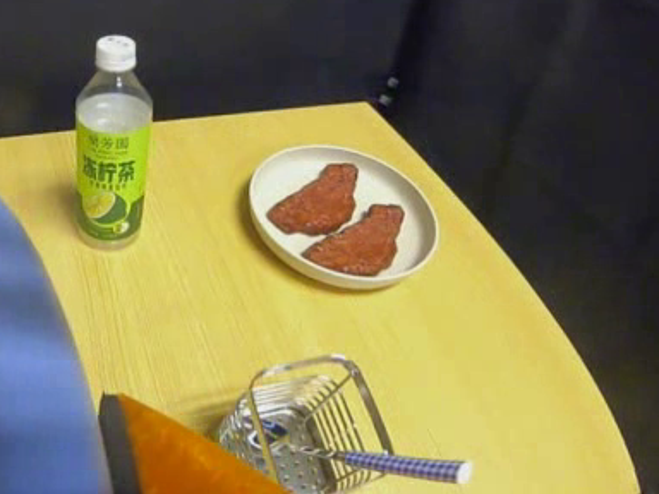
**Question:** How far away does the table located at (488, 361) sit from the point where this was shot?
**Answer:** 51.7cm

**Question:** How far away does the spot at pixel (131, 354) sit from the point where this was shot?
**Answer:** 40.9cm

**Question:** How far away does the spot at pixel (182, 156) sit from the point where this was shot?
**Answer:** 58.7cm

**Question:** How far away does the spot at pixel (512, 335) sit from the point where this was shot?
**Answer:** 55.0cm

**Question:** How far away does the spot at pixel (399, 309) sit from the point where this was shot?
**Answer:** 52.6cm

**Question:** How far away does the spot at pixel (529, 71) sit from the point where this was shot?
**Answer:** 86.8cm

**Question:** Ranking the spot at pixel (477, 307) and the spot at pixel (93, 103) by distance from the camera, which comes out farther?
**Answer:** The spot at pixel (477, 307)

